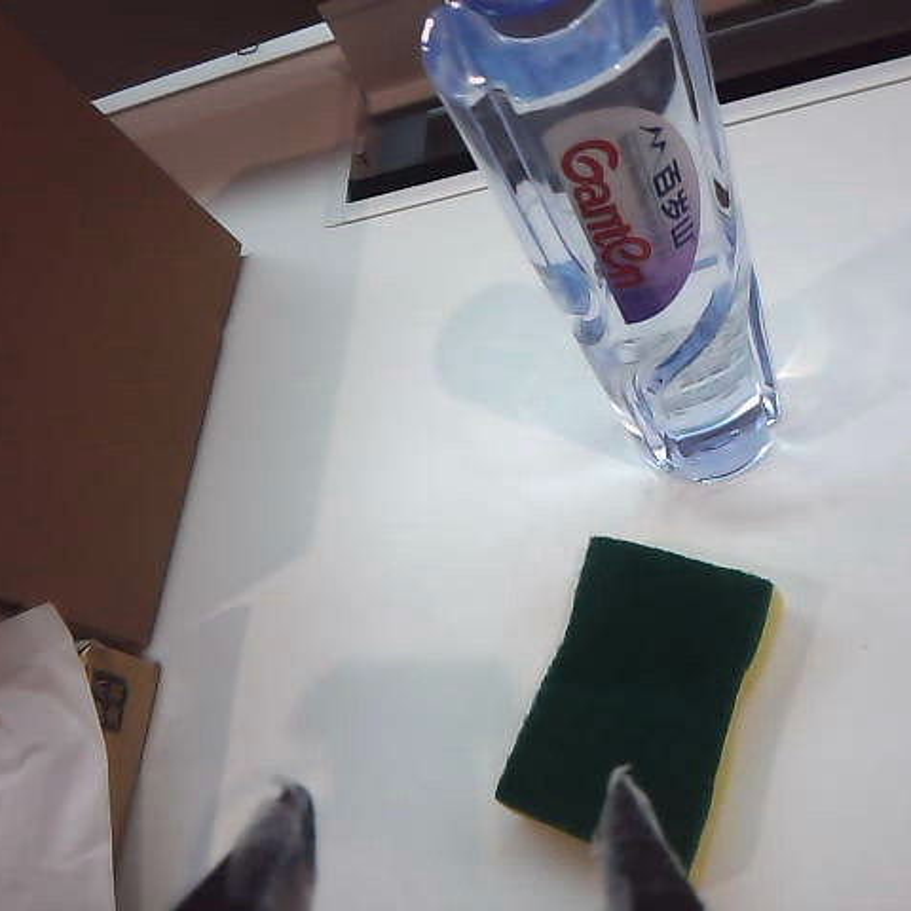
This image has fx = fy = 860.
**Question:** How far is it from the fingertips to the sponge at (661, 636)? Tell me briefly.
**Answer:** Estimated at 0.214 meters.

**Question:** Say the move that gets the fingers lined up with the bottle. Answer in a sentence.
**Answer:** Shift 0.014 meters right and 0.049 meters up.

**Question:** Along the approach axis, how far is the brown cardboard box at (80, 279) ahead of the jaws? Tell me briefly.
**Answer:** Roughly 0.307 meters.

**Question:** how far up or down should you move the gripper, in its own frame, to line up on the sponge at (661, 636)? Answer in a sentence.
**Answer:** Move 0.131 meters down.

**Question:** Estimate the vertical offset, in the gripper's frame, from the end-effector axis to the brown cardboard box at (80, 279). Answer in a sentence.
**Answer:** Move 0.056 meters down.

